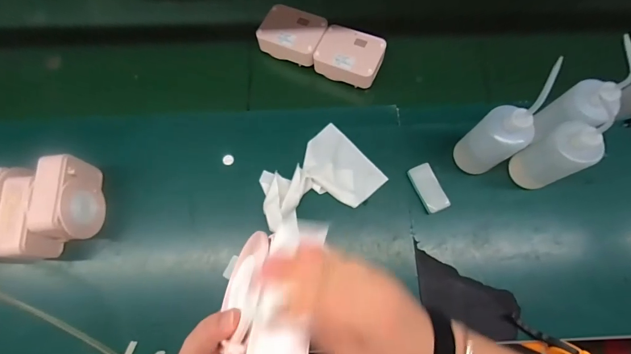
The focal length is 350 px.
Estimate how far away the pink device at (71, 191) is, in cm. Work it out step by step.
Endpoints: (65, 153), (65, 239)
True span ≈ 14.7 cm
Span in the image = 239 − 153 = 86 px
Depth = focal length × true span / span in the image = 350 × 14.7 / 86 = 59.8 cm
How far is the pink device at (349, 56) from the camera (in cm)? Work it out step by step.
Endpoints: (316, 47), (379, 67)
True span ≈ 13.8 cm
Span in the image = √((379 − 316)² + (67 − 47)²) = 66 px
Depth = focal length × true span / span in the image = 350 × 13.8 / 66 = 73.2 cm
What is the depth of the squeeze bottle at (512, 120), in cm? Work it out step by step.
Endpoints: (452, 154), (559, 71)
True span ≈ 22.1 cm
Span in the image = √((559 − 452)² + (154 − 71)²) = 135 px
Depth = focal length × true span / span in the image = 350 × 22.1 / 135 = 57.3 cm
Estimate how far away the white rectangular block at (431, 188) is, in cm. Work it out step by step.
Endpoints: (416, 166), (440, 210)
True span ≈ 9.4 cm
Span in the image = √((440 − 416)² + (210 − 166)²) = 50 px
Depth = focal length × true span / span in the image = 350 × 9.4 / 50 = 65.8 cm
